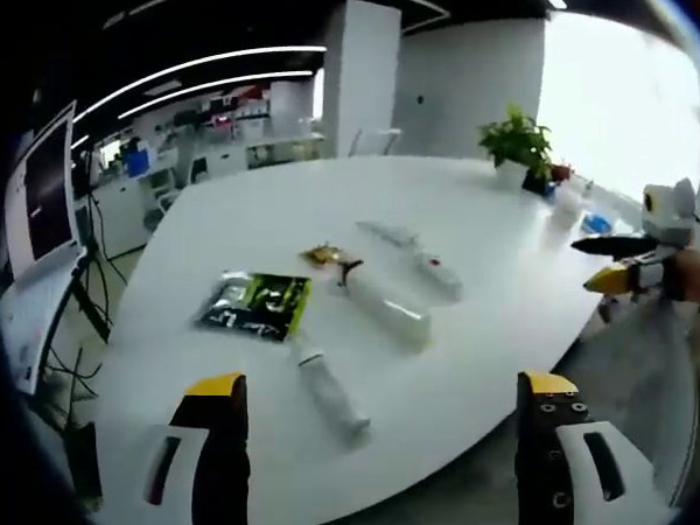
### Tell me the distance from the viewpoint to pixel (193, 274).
About 38 centimeters.

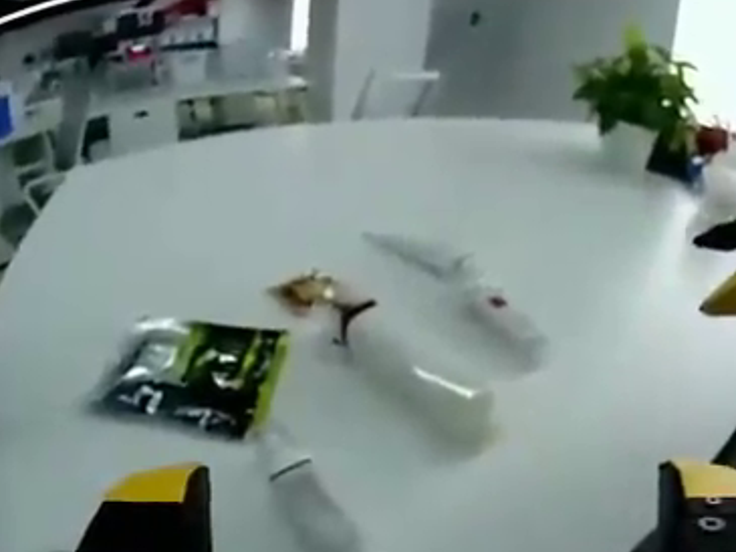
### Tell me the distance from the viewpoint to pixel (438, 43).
About 330 centimeters.

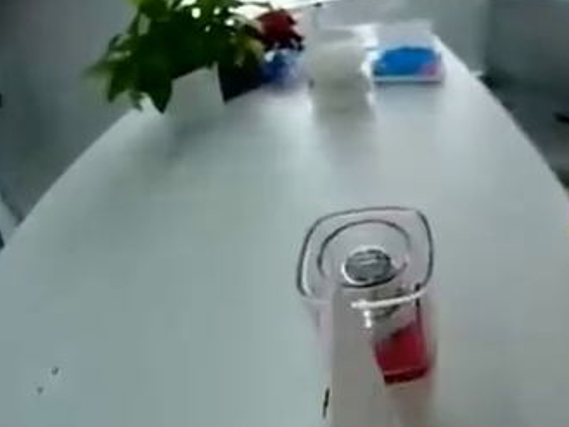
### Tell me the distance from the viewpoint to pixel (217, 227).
About 45 centimeters.

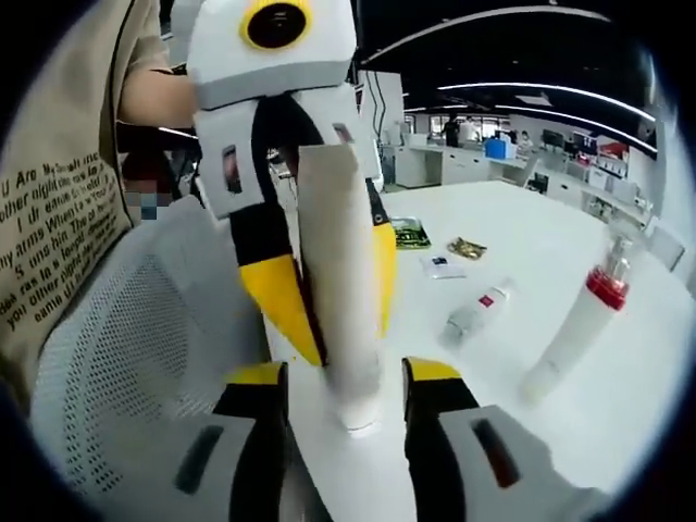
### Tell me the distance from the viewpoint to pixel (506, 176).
About 218 centimeters.

